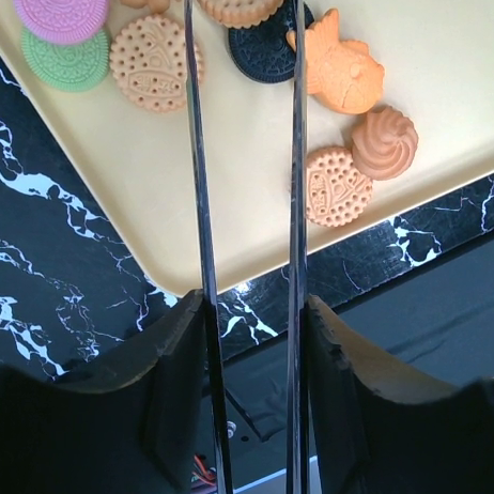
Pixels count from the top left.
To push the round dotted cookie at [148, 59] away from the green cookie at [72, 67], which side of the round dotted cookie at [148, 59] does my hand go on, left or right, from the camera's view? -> left
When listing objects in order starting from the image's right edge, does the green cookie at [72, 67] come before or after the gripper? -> after
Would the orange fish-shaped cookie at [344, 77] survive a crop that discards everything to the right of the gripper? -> no
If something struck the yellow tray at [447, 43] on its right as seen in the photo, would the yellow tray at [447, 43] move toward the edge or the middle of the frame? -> the middle
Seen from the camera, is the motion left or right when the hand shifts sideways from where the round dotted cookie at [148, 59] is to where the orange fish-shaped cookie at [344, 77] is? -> right
